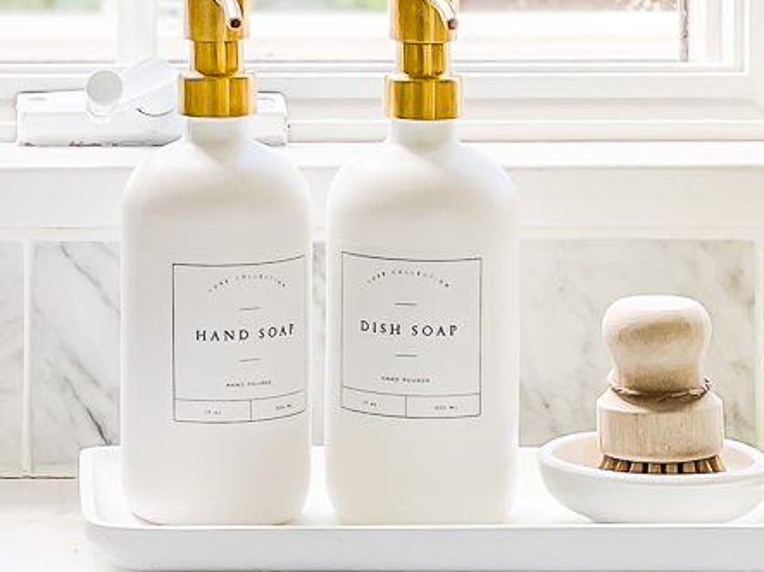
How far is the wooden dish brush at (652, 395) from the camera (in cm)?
111.0
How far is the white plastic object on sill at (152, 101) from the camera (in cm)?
129.3
